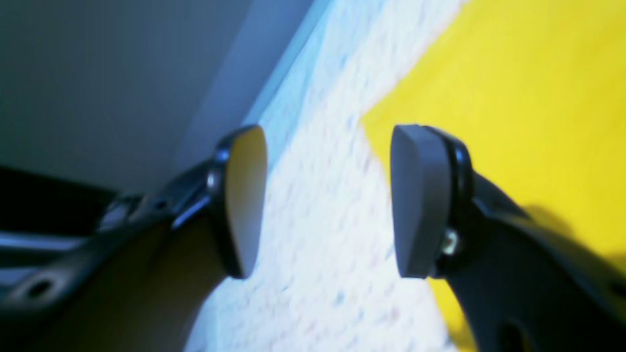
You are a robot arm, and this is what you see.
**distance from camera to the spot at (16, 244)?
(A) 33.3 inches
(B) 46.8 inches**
B

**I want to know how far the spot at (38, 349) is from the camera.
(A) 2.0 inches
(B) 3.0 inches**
A

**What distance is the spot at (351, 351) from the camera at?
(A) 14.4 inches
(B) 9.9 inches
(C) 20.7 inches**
A

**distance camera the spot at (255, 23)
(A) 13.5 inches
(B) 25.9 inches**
B

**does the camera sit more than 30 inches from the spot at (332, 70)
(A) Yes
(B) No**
B

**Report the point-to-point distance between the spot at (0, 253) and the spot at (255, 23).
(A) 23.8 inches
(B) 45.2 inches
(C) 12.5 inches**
B

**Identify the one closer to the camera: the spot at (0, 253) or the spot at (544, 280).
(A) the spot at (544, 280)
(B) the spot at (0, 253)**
A

